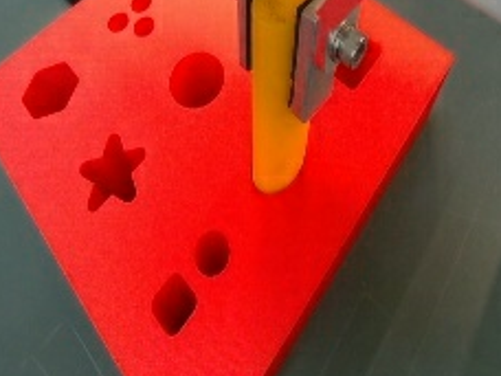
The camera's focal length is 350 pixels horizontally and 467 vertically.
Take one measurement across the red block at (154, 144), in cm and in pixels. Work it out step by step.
Real span ~ 23.4 cm
Edges: (12, 58), (341, 257)
Span in the image = sqrt((341 - 12)**2 + (257 - 58)**2) = 385 px
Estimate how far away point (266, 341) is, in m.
0.154
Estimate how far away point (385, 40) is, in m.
0.227
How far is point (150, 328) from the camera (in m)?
0.157
